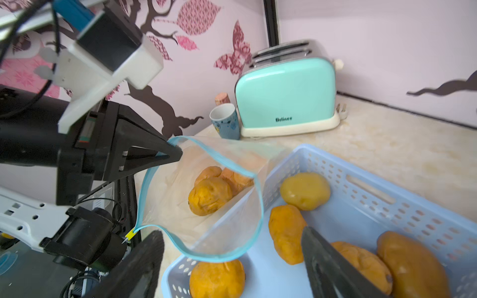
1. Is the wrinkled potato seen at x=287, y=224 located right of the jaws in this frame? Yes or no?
yes
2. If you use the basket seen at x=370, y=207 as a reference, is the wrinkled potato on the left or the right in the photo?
left
